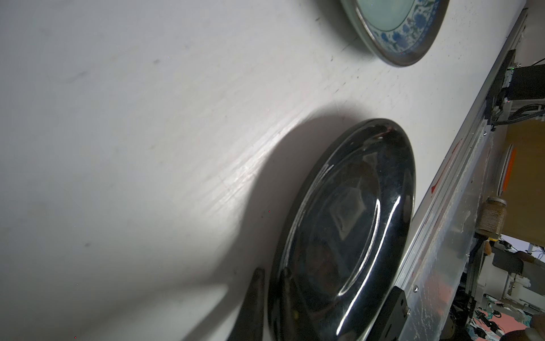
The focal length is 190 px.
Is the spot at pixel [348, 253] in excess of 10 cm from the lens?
yes
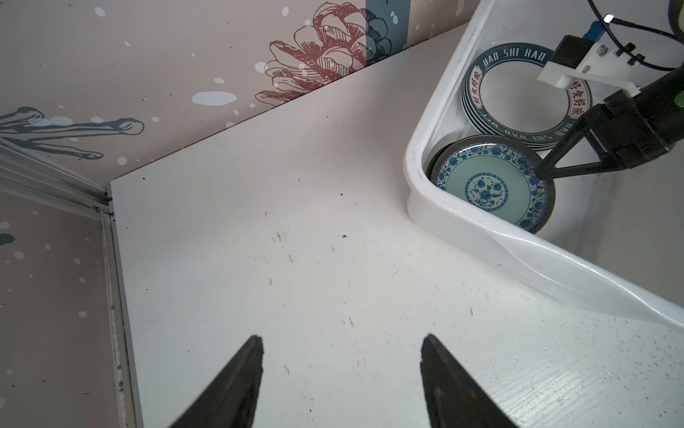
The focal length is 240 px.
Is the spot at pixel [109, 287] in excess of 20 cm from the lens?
yes
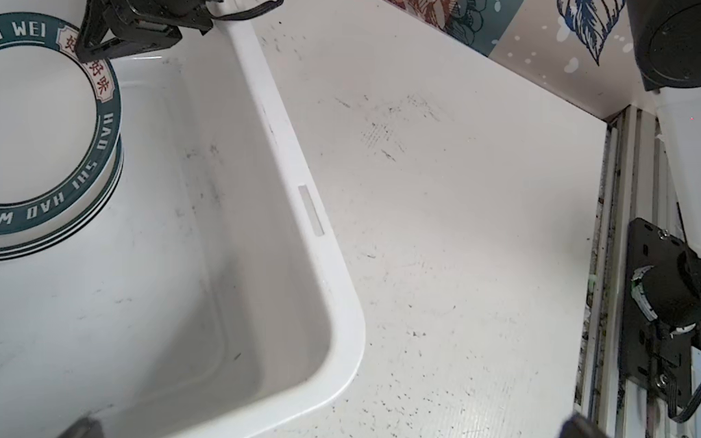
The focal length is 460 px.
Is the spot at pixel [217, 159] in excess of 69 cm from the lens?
no
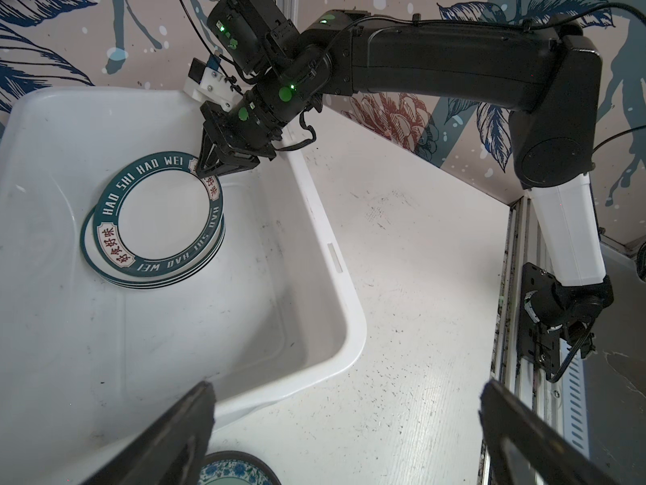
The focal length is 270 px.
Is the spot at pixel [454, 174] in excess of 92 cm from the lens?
no
